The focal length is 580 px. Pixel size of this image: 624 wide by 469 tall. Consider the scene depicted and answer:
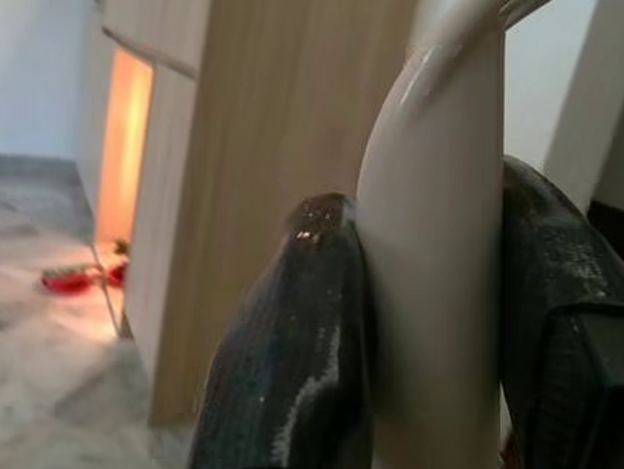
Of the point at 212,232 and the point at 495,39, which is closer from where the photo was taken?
the point at 495,39

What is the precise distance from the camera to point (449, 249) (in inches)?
2.92

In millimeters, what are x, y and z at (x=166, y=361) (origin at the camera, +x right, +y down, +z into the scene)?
(-280, 243, 1148)

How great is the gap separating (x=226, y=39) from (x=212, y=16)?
0.043 meters

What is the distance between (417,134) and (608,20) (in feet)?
3.016

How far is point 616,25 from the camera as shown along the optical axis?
2.739 ft

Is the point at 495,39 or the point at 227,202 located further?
the point at 227,202

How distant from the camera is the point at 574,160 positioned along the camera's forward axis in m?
0.859

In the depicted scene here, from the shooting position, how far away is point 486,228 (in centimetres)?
7.4

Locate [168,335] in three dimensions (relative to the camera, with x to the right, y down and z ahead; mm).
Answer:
(-270, 190, 1130)

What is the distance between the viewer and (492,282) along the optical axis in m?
0.075

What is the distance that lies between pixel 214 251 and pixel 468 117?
104.5 cm

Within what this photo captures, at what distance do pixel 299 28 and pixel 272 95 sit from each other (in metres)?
0.127

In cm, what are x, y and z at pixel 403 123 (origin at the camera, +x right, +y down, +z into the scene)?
(1.2, -1.4, 7.4)

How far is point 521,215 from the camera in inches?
2.83

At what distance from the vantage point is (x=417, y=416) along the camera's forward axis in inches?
3.13

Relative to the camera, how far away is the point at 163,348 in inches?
44.76

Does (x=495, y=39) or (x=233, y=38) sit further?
(x=233, y=38)

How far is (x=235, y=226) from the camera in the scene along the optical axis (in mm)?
1093

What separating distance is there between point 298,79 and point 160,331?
53.6cm

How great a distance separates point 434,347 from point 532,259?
0.020 m
